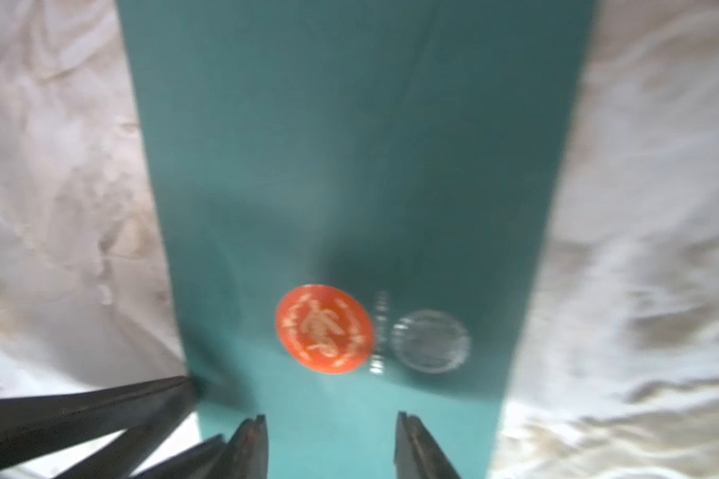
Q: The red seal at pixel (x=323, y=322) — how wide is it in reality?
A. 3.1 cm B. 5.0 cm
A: A
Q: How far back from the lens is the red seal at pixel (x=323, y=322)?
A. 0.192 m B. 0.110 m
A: B
